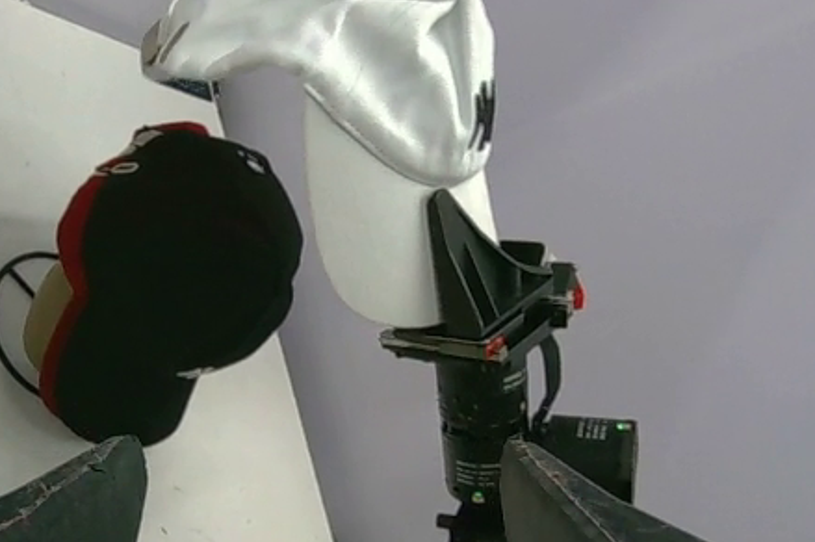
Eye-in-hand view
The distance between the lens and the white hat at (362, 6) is 32.6 cm.
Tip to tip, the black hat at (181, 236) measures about 25.6 cm.
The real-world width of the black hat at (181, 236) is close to 16.7 cm.
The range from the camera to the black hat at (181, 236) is 51.8 cm.
